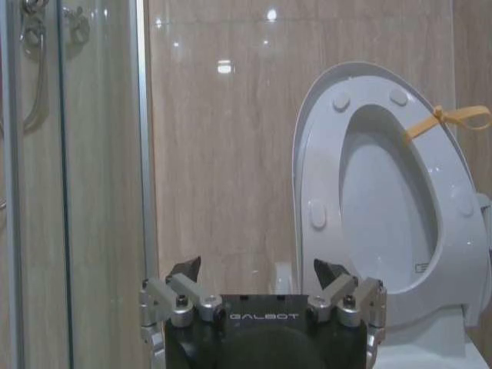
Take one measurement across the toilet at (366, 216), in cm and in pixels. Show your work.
True size: about 38.7 cm
Edges: (295, 218), (484, 213)
Size in the image = sqrt((484 - 295)^2 + (218 - 213)^2) = 189 px
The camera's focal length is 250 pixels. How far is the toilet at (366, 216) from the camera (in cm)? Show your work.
Distance = focal length * true size / size in the image = 250 * 38.7 / 189 = 51.2 cm
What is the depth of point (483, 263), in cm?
47.7
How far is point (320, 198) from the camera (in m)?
0.50
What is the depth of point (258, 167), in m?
0.81
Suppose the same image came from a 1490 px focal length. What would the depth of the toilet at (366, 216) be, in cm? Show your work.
Distance = focal length * true size / size in the image = 1490 * 38.7 / 189 = 305.1 cm
